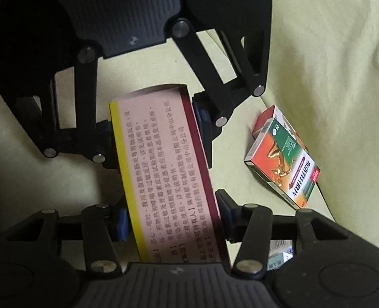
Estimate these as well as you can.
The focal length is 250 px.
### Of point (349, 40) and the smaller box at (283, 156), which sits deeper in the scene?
point (349, 40)

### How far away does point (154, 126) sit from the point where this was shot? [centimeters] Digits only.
11.1

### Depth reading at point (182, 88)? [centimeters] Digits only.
11.4

